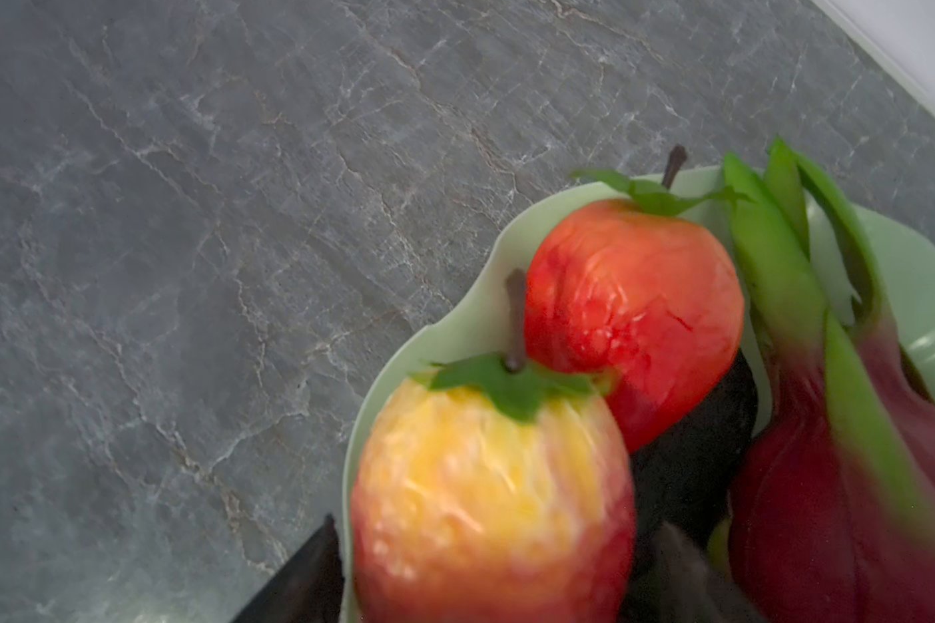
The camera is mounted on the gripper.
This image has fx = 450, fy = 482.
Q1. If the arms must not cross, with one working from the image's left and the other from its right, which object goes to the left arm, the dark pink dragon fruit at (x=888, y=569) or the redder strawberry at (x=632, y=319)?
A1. the redder strawberry

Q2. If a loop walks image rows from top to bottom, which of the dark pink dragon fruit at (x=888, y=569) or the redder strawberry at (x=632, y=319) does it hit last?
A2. the dark pink dragon fruit

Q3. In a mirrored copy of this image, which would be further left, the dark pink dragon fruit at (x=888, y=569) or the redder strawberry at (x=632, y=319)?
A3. the dark pink dragon fruit

